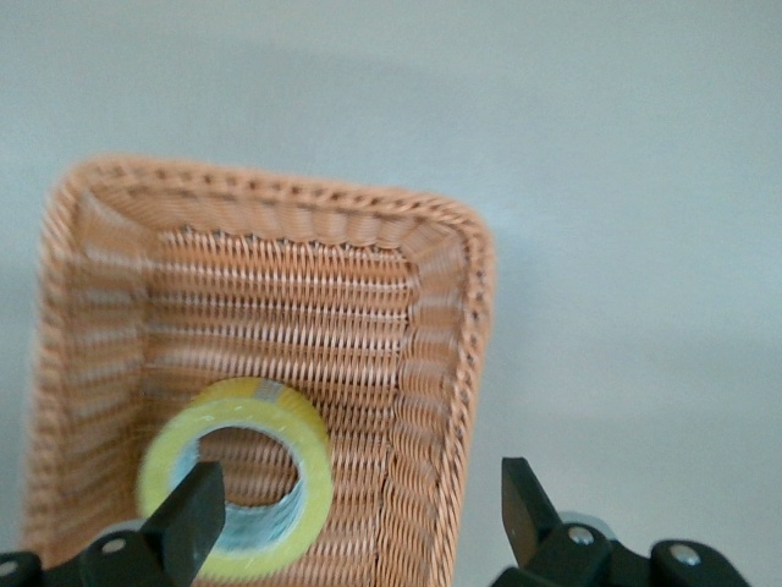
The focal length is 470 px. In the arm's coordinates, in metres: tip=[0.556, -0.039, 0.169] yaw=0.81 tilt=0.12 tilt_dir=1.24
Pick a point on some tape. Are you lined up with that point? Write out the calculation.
Tape: pixel (262, 538)
Spot straight below the gripper: (351, 366)
Offset right in the image ≈ -0.058 m
Offset up in the image ≈ -0.098 m
Image right, in the arm's axes = (cos(yaw), sin(yaw)) = (cos(0.81), sin(0.81)) = (0.689, 0.724)
Image up, in the arm's axes = (-sin(yaw), cos(yaw)) = (-0.724, 0.689)
Move = offset right × image right + offset up × image up = -0.058 × (0.689, 0.724) + (-0.098) × (-0.724, 0.689) = (0.031, -0.110) m
New position = tip + move = (0.556, -0.039) + (0.031, -0.110) = (0.587, -0.149) m
Length of the move = √(0.031² + (-0.110)²) = 0.114 m
Lined up (within 0.02 m)? 0.114 ≥ 0.02, so no
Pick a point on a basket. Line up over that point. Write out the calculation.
Basket: pixel (191, 275)
Spot straight below the gripper: (351, 366)
Offset right in the image ≈ -0.102 m
Offset up in the image ≈ 0.065 m
Image right, in the arm's axes = (cos(yaw), sin(yaw)) = (cos(0.81), sin(0.81)) = (0.689, 0.724)
Image up, in the arm's axes = (-sin(yaw), cos(yaw)) = (-0.724, 0.689)
Move = offset right × image right + offset up × image up = -0.102 × (0.689, 0.724) + 0.065 × (-0.724, 0.689) = (-0.117, -0.029) m
New position = tip + move = (0.556, -0.039) + (-0.117, -0.029) = (0.439, -0.068) m
Length of the move = √((-0.117)² + (-0.029)²) = 0.121 m
Lined up before moving (within 0.02 m)? 0.121 ≥ 0.02, so no
